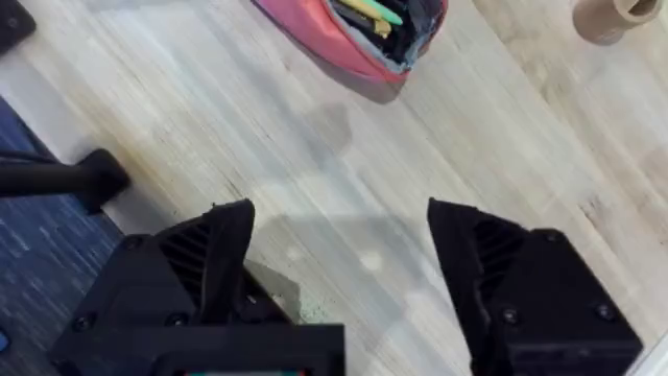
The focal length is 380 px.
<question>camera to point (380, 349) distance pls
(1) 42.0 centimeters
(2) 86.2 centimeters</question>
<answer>1</answer>
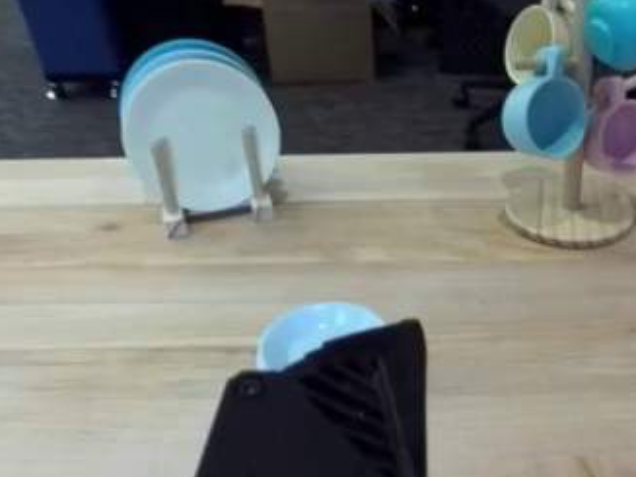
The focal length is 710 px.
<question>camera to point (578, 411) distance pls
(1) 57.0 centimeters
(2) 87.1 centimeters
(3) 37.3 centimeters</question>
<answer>3</answer>
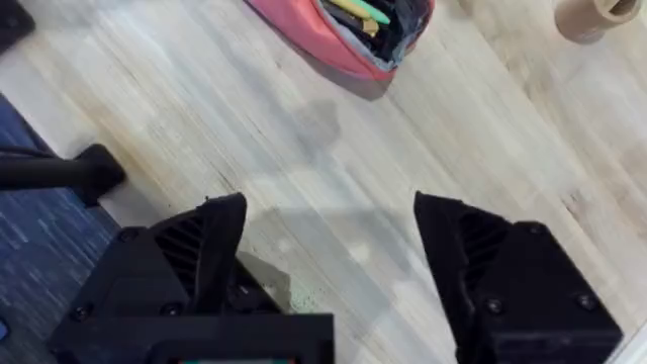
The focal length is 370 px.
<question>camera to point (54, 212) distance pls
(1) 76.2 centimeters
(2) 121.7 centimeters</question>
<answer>2</answer>
